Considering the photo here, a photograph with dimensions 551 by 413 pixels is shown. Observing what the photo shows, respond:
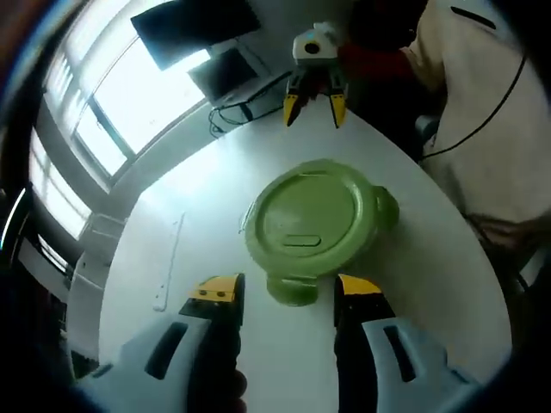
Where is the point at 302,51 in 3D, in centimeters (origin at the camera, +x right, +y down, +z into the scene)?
(3.6, -24.1, 23.0)

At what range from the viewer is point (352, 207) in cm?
19.1

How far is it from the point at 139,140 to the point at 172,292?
1.492 m

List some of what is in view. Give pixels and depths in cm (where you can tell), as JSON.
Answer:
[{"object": "green food storage container", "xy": [314, 225], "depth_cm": 19.9}, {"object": "slim white strip", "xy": [168, 262], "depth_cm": 37.2}, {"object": "dark monitor", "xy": [194, 30]}]

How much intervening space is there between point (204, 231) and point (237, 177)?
0.559 feet

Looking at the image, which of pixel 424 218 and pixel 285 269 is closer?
pixel 285 269

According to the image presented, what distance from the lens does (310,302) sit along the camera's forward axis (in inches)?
5.92

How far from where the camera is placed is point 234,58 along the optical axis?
768 mm

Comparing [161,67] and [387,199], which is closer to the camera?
[387,199]

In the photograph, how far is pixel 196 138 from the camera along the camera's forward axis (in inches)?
48.59

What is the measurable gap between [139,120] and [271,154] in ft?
4.493

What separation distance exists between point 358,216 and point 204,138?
4.386 feet

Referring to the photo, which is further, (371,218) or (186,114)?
(186,114)

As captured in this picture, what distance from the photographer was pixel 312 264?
0.163m

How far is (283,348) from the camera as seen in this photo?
0.565ft

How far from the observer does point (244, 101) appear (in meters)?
0.630

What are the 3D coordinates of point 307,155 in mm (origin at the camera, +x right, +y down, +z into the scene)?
(62, -95, 413)

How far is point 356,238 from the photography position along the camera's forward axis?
0.524 feet
